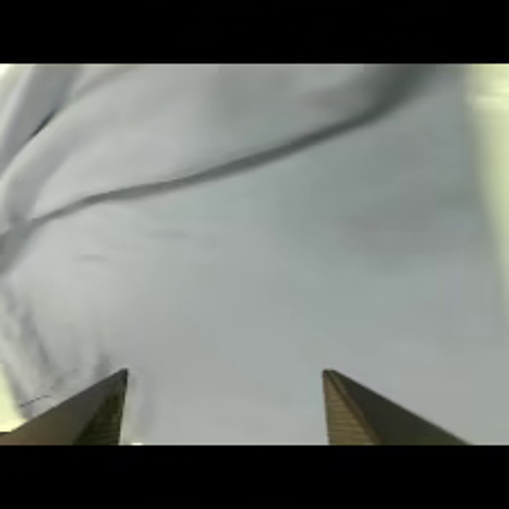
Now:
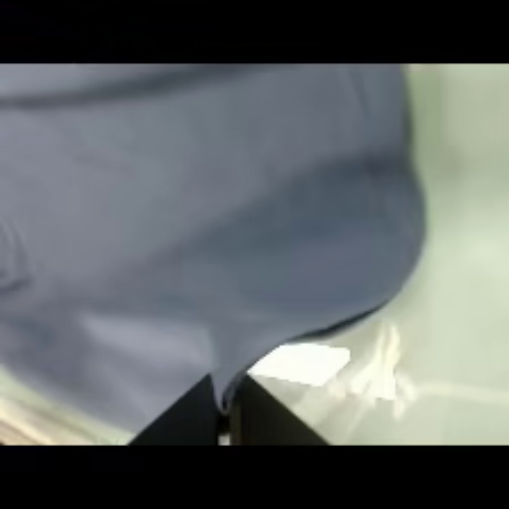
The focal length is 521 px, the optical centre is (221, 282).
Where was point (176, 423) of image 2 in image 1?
on the gripper
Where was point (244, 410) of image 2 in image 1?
on the gripper
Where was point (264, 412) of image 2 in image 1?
on the gripper
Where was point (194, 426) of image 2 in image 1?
on the gripper
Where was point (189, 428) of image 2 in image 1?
on the gripper
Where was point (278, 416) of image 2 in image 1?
on the gripper
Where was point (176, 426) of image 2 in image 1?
on the gripper
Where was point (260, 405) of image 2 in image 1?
on the gripper
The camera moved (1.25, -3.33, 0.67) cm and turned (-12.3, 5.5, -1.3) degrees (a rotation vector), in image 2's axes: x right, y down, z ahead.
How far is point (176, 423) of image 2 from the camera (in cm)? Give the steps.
Match in image 1: it moves with the camera, so can't triangulate
Depth by eye ≈ 14.3 cm
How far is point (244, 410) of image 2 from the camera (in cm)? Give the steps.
Match in image 1: it moves with the camera, so can't triangulate
Depth by eye ≈ 15.7 cm
